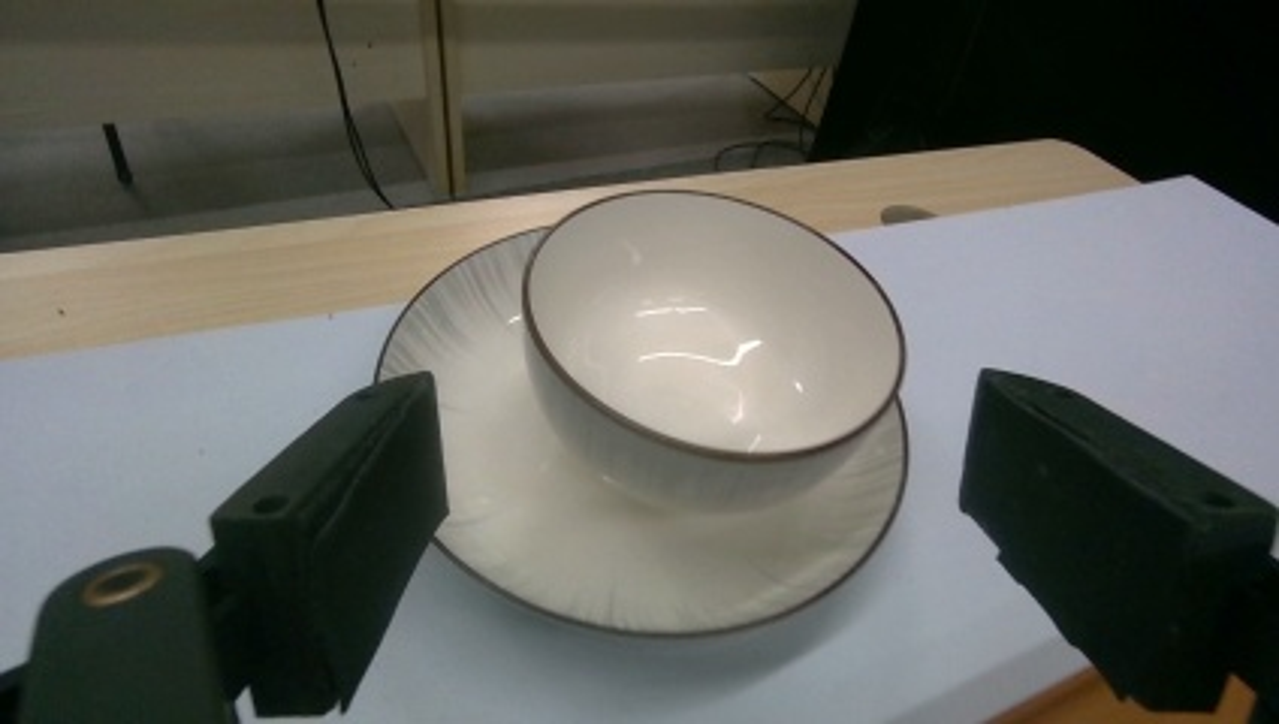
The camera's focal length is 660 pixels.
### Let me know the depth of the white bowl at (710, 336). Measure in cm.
23.9 centimetres

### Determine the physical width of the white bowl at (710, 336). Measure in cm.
10.8 centimetres

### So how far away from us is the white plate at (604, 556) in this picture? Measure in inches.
8.1 inches

